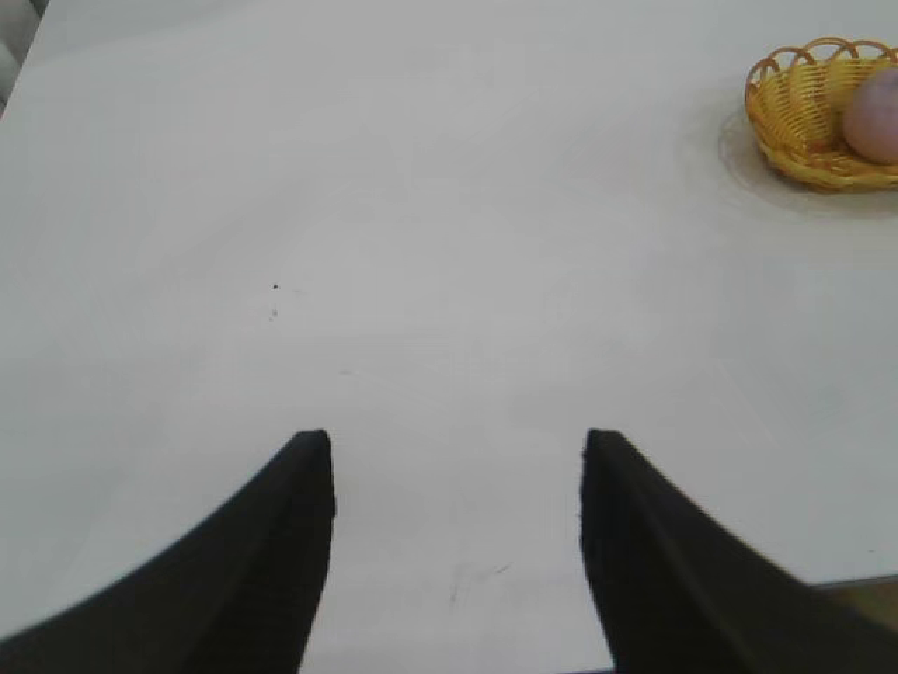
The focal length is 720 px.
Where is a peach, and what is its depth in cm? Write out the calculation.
Pixel: (876, 117)
Edges: (869, 77), (869, 159)
Apparent span = 159 − 77 = 82 px
Physical span ≈ 4.9 cm
Distance from the camera = focal length × physical span ÷ apparent span = 720 × 4.9 ÷ 82 = 43.0 cm
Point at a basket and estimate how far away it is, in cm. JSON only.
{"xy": [793, 120], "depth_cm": 47.4}
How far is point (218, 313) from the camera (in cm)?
42.5
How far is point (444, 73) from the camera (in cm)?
55.5
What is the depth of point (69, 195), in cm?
48.6
